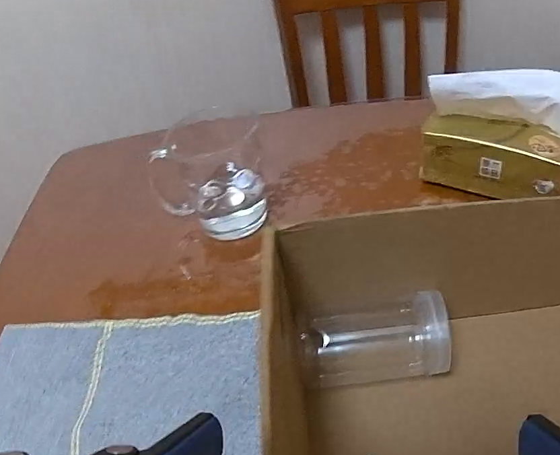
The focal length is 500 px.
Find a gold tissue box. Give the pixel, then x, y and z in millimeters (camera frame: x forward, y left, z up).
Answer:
(495, 159), at (399, -181, 62)

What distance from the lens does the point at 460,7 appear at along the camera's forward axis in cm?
96.8

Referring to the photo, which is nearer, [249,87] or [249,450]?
[249,450]

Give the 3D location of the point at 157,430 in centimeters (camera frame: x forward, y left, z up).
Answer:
(30.7, 8.5, -13.0)

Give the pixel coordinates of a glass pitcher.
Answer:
(213,180)

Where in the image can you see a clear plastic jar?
[377,336]

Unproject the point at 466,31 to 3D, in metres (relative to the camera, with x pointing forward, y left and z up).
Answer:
(1.004, -0.392, 0.452)

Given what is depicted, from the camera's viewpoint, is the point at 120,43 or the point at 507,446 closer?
the point at 507,446

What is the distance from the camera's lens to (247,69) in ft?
3.58

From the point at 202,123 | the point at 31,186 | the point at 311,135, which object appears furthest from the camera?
the point at 31,186

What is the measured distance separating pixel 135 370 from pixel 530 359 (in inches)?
11.05

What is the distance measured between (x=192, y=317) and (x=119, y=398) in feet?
0.28

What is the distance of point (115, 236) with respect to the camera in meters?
0.47

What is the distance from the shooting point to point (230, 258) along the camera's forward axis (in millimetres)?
421

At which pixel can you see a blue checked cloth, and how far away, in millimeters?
(107,380), 344 millimeters

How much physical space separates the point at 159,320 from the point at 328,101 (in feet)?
2.60

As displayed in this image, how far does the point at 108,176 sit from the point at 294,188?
0.743ft

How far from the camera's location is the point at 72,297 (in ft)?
1.38

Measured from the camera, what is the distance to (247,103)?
3.747ft

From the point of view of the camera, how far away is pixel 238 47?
3.452ft

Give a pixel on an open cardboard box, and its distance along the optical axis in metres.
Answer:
(511, 233), 0.277 metres

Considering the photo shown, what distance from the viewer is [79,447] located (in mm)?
306
